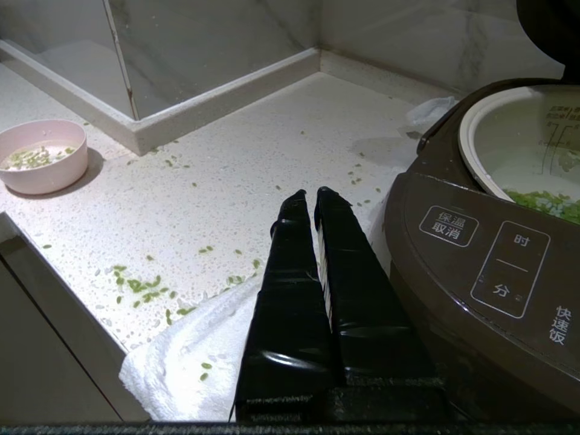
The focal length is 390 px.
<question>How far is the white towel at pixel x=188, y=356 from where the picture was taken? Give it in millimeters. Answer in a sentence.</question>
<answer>Relative to the camera, the white towel at pixel x=188, y=356 sits at a depth of 327mm.</answer>
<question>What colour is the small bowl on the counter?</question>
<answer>The small bowl is pale pink.</answer>
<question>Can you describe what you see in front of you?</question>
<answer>I see a speckled light countertop with small green pieces scattered across it, a little bowl on the left and a white cloth near the front edge. On the right is an open brown rice cooker with more green pieces inside. My two black gripper fingers reach into the middle of the view.</answer>
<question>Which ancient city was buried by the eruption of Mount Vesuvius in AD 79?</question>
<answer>Pompeii was buried by the eruption of Mount Vesuvius in AD 79.</answer>
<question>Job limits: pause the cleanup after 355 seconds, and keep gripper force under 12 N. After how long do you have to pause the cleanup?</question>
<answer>I have to pause the cleanup after 355 seconds.</answer>
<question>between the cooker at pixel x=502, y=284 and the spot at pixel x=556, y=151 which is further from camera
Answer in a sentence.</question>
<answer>Of the cooker at pixel x=502, y=284 and the spot at pixel x=556, y=151, the more distant from the viewpoint is the spot at pixel x=556, y=151.</answer>
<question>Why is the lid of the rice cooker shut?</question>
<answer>The rice cooker's lid isn't shut; it is open, and I can see green pieces inside.</answer>
